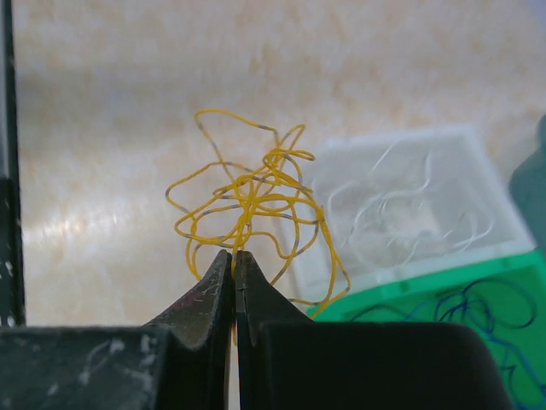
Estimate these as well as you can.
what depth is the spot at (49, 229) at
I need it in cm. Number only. 29.8
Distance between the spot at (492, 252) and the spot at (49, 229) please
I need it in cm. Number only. 35.6
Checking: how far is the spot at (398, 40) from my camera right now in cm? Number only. 48.9
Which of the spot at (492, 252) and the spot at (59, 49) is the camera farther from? spot at (59, 49)
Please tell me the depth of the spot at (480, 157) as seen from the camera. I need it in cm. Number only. 32.6
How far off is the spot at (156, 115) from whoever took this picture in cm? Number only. 36.6
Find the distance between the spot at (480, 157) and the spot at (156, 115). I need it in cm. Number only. 30.2
